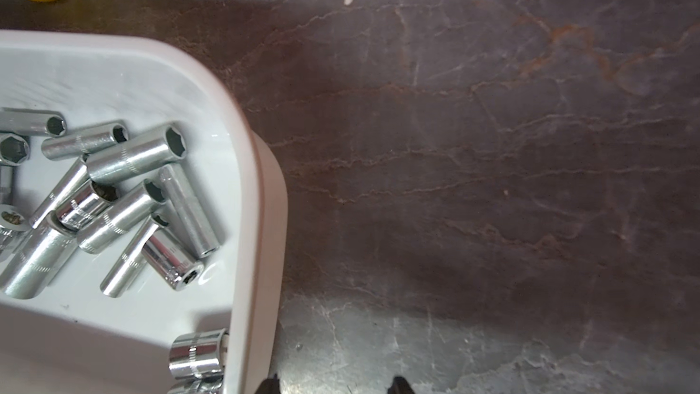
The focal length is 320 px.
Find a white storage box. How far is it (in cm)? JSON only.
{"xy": [21, 391], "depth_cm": 17.2}
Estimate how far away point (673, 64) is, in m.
0.129
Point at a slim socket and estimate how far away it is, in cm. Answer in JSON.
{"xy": [158, 148], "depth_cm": 16.3}
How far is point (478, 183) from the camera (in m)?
0.143
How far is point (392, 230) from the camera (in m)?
0.150
